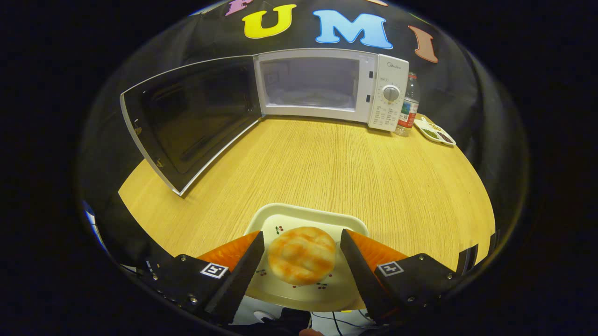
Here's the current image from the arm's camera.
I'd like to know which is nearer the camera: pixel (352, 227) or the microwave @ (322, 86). The nearer one is pixel (352, 227).
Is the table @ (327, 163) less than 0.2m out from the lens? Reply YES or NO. NO
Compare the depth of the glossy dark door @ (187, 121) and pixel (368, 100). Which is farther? Pixel (368, 100), it's more distant.
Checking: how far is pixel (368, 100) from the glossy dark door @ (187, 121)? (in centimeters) Estimated: 38.4cm.
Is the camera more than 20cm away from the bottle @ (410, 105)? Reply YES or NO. YES
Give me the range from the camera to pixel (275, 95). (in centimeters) Depth: 36.7cm.
